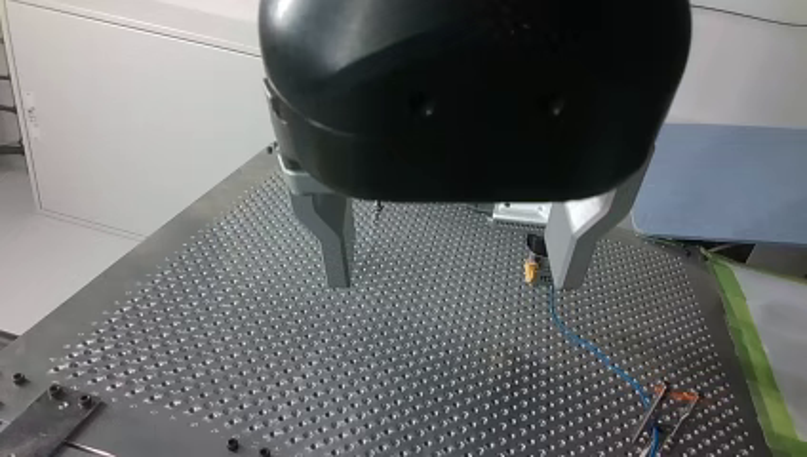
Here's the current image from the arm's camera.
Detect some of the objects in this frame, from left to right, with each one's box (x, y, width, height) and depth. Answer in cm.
- metal bracket: [0, 385, 101, 72]; 50.8 cm
- white cabinet: [6, 2, 268, 234]; 183.7 cm
- blue board: [634, 124, 173, 122]; 115.7 cm
- white cabinet: [670, 0, 137, 129]; 137.7 cm
- green tape: [706, 253, 101, 204]; 68.4 cm

